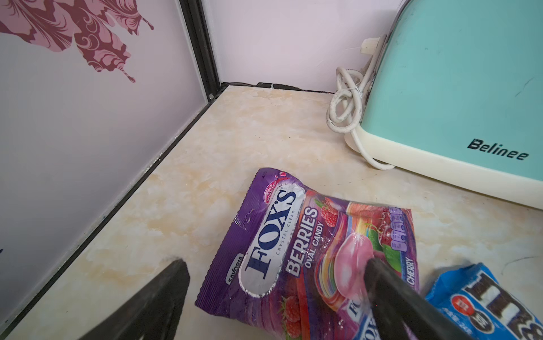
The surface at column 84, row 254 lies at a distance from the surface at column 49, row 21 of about 9 in.
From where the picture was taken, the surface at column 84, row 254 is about 7 in away.
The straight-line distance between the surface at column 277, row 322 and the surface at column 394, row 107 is 8 in.
